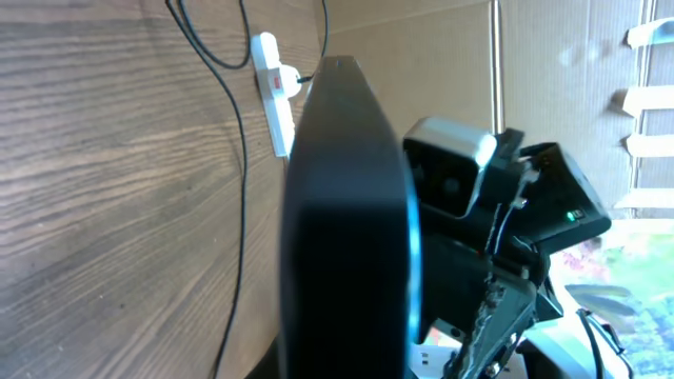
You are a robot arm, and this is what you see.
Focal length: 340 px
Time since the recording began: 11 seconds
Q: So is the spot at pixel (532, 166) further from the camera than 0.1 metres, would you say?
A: yes
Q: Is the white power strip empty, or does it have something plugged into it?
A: The power strip has a plug in it.
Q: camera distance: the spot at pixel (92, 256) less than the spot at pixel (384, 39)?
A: yes
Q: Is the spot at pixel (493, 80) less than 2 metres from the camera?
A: yes
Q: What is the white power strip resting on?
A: The white power strip is resting on a brown wood-grain surface.
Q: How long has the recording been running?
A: 11 seconds
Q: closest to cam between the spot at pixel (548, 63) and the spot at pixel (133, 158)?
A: spot at pixel (133, 158)
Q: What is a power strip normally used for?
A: Powering several electrical devices
